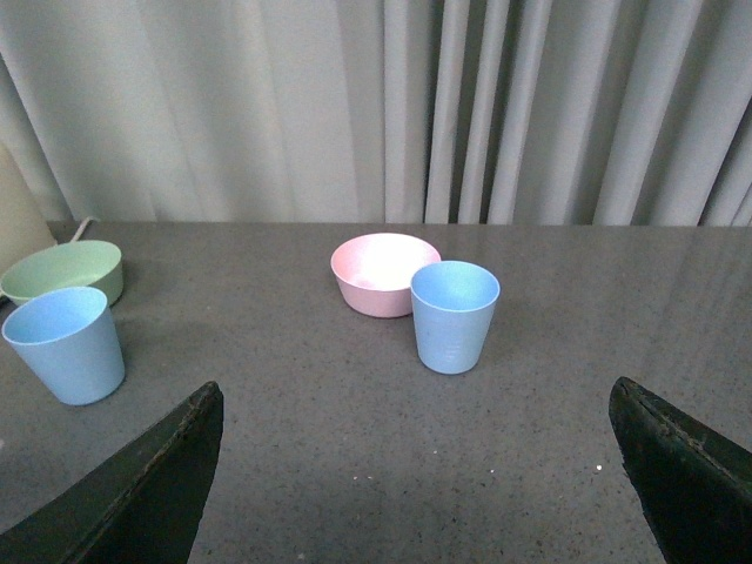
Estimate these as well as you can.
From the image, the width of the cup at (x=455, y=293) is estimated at 6.7 cm.
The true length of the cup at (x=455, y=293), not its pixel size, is 10.0 cm.
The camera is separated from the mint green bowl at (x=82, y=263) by 56.6 cm.
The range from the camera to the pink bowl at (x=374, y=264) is 56.1 cm.
